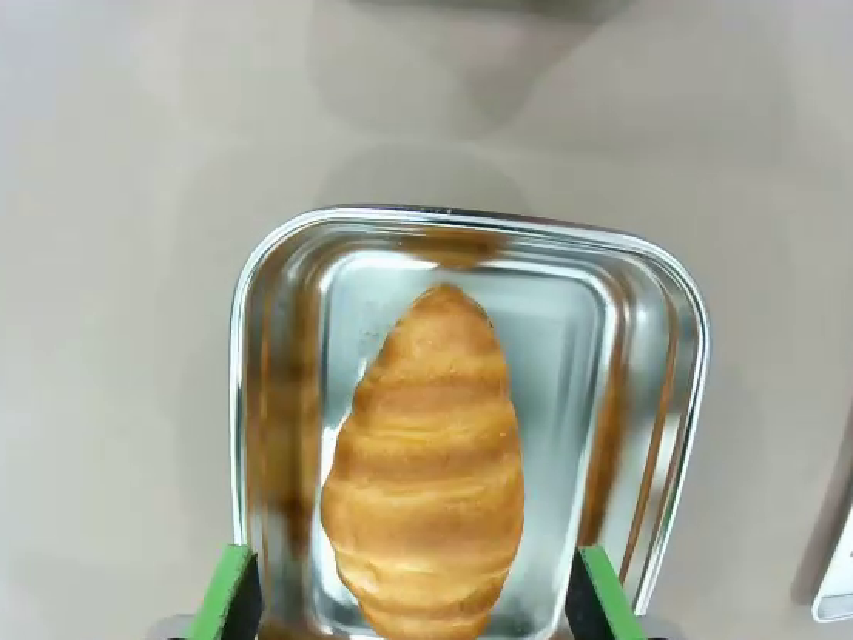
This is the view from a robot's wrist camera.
Getting the tray at (599, 316) to the bread means moving it which way on screen, right or left?

left

Moving the bread toward the tray at (599, 316): up or down, as seen in the picture?

up

For grasp planning: is the width of the bread less than 40mm? Write 1 for yes and 0 for no.

0

